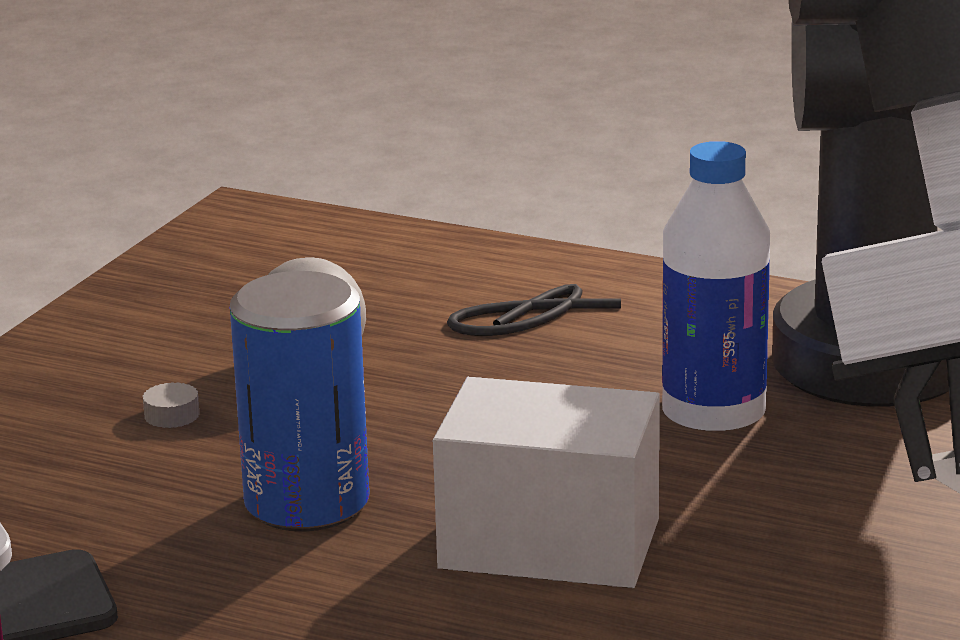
**Question:** Could you work out the distance between the bottle at x=715, y=297 and the cap at x=171, y=405? No need to be exact.
**Answer:** 0.3 m

**Question:** distance camera the spot at x=429, y=50
A. 0.9 m B. 1.9 m C. 4.1 m D. 8.7 m
**Answer:** C

**Question:** how far away is the box at x=547, y=481 from the camera in this shot
A. 1.2 m B. 0.8 m C. 0.5 m
**Answer:** A

**Question:** At what distance from the camera does the spot at x=83, y=532 appear?
A. 2.4 m B. 1.3 m
**Answer:** B

**Question:** Next, the distance between the spot at x=429, y=50 and the box at x=547, y=481.
A. 5.4 m B. 0.8 m C. 2.9 m D. 1.6 m
**Answer:** C

**Question:** How much distance lies between the spot at x=895, y=461 and the spot at x=254, y=375, point to point?
A. 0.2 m B. 0.4 m
**Answer:** B

**Question:** depth of the bottle at x=715, y=297
A. 1.4 m B. 3.0 m C. 2.0 m
**Answer:** A

**Question:** What's the spatial distance between the can at x=300, y=399 and the spot at x=577, y=0?
A. 1.5 m B. 3.1 m
**Answer:** B

